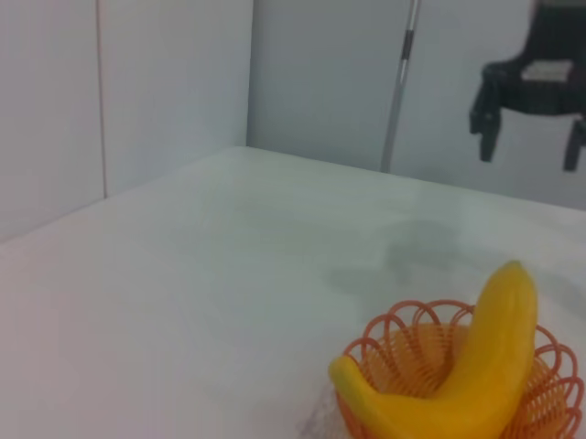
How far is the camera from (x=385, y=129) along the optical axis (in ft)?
2.75

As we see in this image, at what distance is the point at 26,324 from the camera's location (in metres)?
0.40

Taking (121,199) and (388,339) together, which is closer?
(388,339)

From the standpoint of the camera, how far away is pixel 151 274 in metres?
0.48

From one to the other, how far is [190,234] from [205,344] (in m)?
0.19

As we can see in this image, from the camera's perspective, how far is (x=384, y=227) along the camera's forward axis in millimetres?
631

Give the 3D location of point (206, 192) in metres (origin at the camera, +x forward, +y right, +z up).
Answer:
(0.688, -0.099, 0.037)

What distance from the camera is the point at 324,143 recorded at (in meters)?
0.88

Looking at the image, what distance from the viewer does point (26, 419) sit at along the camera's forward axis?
0.31 meters

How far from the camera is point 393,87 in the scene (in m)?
0.81

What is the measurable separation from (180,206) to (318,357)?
0.31 meters

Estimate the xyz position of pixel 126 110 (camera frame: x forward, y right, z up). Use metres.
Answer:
(0.626, -0.178, 0.125)

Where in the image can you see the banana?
(485, 357)

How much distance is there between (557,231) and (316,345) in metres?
0.40

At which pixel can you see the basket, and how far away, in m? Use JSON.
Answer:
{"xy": [403, 351], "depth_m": 0.352}

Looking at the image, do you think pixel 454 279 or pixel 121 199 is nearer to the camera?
pixel 454 279

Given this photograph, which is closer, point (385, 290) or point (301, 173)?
point (385, 290)

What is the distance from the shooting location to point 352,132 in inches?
33.70

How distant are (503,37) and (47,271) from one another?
62.6cm
